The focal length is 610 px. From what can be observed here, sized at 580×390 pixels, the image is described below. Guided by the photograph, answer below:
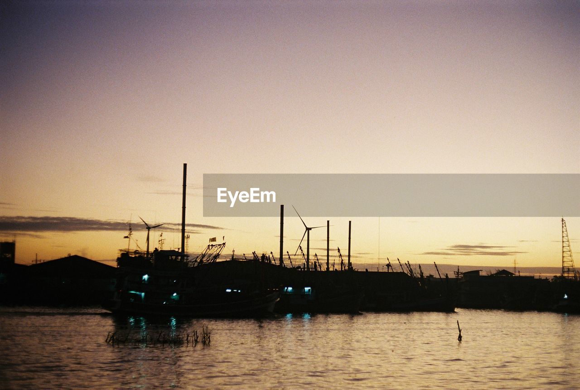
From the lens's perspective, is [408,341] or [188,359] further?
[408,341]

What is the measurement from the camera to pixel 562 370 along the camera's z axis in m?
46.3

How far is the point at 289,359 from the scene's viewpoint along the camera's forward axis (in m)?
48.7

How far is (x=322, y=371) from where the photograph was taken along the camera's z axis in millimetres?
42375

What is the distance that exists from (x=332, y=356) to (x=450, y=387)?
15919 millimetres

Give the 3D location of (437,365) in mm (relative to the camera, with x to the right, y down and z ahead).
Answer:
(11185, 12915, 46250)

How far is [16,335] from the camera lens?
5900 cm

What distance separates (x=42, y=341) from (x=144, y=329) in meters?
14.8

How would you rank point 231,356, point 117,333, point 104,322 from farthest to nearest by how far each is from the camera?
point 104,322, point 117,333, point 231,356

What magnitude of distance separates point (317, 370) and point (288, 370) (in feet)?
6.55

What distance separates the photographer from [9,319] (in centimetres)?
7669

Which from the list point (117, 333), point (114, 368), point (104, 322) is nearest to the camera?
point (114, 368)

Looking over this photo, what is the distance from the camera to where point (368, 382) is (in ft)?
124

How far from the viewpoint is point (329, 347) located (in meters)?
57.4

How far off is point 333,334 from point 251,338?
1183 centimetres

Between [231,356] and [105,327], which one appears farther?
[105,327]

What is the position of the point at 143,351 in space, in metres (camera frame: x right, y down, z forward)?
(-11.64, 12.46, 48.75)

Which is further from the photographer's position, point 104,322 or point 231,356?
point 104,322

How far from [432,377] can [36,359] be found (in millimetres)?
28393

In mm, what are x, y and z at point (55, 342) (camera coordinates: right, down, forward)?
(-21038, 13228, 54781)

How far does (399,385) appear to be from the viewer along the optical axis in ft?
123

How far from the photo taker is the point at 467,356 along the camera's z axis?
53.1m

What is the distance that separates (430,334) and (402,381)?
38.5m
